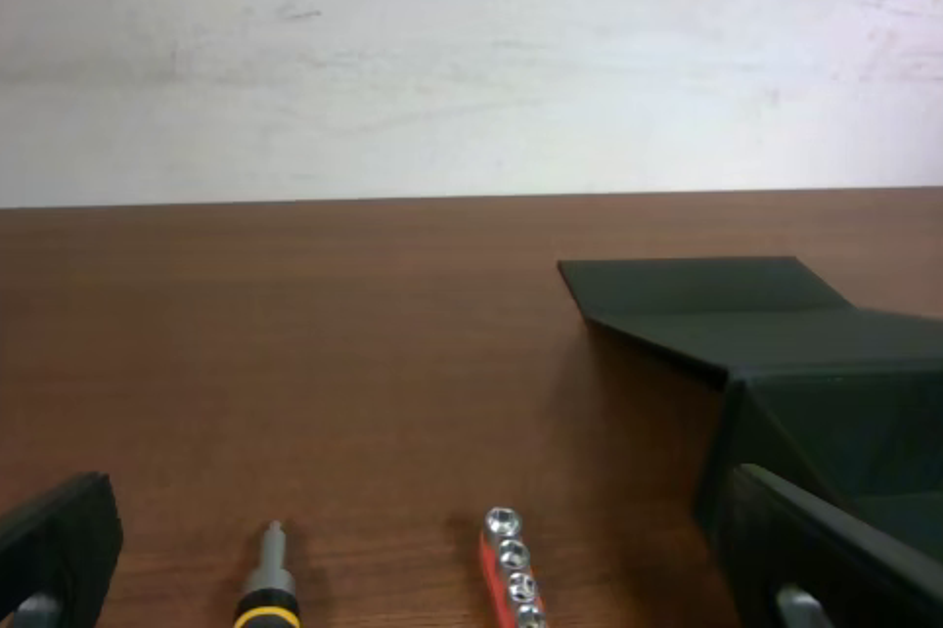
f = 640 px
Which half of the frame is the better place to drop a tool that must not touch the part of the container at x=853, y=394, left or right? left
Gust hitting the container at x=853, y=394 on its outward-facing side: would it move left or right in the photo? left
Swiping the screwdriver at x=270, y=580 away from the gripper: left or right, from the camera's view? left
